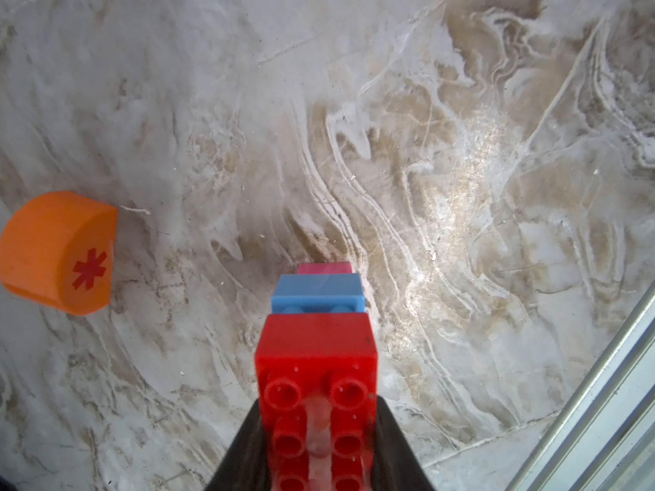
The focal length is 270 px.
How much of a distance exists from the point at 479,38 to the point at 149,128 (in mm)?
175

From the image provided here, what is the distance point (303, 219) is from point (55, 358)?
20.8 centimetres

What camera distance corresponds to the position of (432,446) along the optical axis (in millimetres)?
206

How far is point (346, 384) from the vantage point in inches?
2.76

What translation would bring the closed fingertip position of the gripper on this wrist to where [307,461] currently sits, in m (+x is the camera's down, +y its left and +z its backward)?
(0.003, 0.003, 0.018)

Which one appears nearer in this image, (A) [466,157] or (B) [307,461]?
(B) [307,461]

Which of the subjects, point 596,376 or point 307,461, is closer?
point 307,461

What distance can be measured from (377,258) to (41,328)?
236mm

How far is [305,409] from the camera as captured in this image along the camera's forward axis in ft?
0.232

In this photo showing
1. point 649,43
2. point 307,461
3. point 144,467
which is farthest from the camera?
point 144,467

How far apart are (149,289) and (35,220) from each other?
6.4 cm

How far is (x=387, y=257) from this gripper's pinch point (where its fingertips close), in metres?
0.095

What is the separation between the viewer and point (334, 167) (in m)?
0.154

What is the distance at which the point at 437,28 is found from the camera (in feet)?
0.448

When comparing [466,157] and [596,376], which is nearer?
[466,157]

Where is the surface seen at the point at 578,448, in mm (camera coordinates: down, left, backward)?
(141, -187, -204)

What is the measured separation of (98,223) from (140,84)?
0.074 meters

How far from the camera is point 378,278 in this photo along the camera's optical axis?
0.171 m

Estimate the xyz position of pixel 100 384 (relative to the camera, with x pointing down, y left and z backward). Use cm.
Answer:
(9.7, 17.0, -19.9)

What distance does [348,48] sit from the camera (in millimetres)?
139

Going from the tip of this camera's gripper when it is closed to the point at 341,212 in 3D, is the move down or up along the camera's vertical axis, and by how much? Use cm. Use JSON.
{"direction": "up", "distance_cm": 7.1}

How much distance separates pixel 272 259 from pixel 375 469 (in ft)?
0.383

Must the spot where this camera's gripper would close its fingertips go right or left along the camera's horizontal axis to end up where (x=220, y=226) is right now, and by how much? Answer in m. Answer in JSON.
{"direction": "left", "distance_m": 0.062}

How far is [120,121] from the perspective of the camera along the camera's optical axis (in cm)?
15.0

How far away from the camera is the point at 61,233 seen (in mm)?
138

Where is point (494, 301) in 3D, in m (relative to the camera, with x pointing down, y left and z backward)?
(0.033, -0.104, -0.174)

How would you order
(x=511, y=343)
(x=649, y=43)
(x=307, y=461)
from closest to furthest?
(x=307, y=461) < (x=649, y=43) < (x=511, y=343)
